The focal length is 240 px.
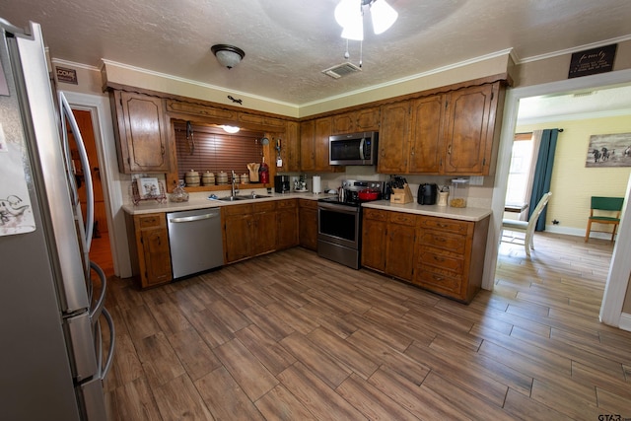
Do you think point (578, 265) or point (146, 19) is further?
point (578, 265)

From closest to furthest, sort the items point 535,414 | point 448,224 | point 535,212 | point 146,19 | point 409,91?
point 535,414 < point 146,19 < point 448,224 < point 409,91 < point 535,212

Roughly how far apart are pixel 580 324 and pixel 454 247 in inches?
48.4

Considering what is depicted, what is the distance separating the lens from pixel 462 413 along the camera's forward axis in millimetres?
1429

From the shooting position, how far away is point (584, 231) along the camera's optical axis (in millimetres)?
5109

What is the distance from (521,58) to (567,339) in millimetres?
2674

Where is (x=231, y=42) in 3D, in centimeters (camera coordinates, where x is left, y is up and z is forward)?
(78, 155, 226)

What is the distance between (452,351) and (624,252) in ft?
6.03

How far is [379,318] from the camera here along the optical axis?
232 cm

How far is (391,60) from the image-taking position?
262cm

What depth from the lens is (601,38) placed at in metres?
2.11

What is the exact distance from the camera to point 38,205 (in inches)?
33.4

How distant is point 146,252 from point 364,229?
2.63 metres

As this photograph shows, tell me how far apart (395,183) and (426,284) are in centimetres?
142

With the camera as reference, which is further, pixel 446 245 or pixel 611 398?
pixel 446 245

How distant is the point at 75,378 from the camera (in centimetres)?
99

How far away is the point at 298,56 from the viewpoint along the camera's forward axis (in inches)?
101

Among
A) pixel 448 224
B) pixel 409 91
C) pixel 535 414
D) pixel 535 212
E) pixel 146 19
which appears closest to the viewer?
pixel 535 414

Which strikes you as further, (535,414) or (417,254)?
(417,254)

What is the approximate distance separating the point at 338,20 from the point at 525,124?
6.39 metres

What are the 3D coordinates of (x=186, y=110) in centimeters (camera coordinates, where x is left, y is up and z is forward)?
(167, 129, 318)

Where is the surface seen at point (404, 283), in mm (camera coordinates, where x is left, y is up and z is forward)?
(-1099, -898, 3014)

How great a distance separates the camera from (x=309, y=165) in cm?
442
